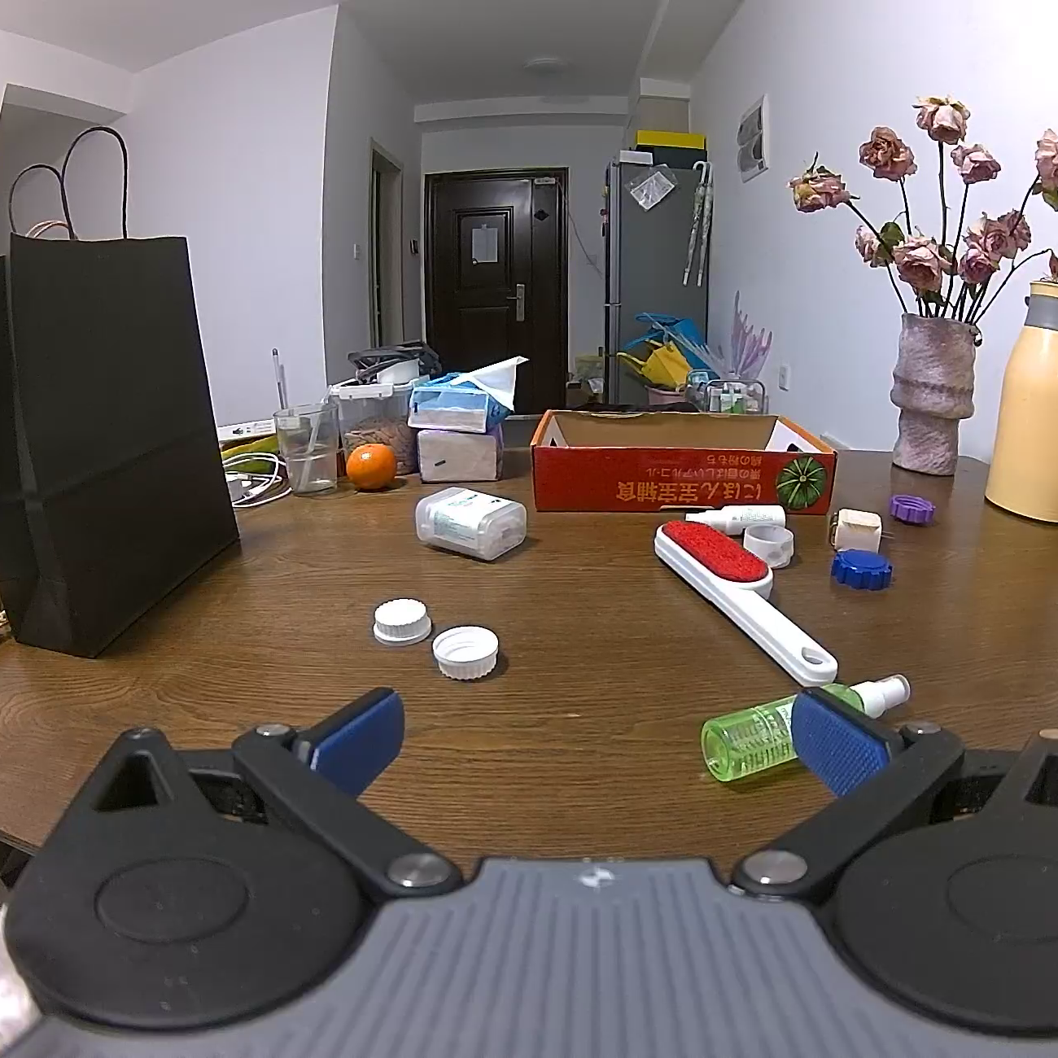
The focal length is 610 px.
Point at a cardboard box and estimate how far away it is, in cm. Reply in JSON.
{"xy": [649, 461], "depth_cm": 61.4}
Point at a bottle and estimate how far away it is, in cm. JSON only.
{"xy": [745, 744], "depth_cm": 27.8}
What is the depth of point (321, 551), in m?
0.539
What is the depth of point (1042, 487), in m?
0.624
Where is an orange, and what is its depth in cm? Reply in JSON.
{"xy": [369, 465], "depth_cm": 69.6}
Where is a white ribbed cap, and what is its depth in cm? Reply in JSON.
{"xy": [400, 618], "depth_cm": 39.5}
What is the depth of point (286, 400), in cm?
267.3
